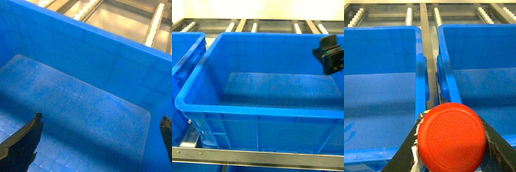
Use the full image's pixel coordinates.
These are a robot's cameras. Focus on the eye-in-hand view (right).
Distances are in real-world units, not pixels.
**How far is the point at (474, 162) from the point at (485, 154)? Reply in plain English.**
They're about 1.0 cm apart.

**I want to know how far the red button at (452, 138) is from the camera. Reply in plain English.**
6.9 cm, roughly.

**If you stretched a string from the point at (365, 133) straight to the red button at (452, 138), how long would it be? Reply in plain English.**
Roughly 34.1 cm in a straight line.

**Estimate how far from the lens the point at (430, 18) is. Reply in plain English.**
It's about 88.2 cm away.

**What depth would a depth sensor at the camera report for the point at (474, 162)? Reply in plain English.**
Close to 6.7 cm.

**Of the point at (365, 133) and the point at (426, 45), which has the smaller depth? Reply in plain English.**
The point at (365, 133), it seems.

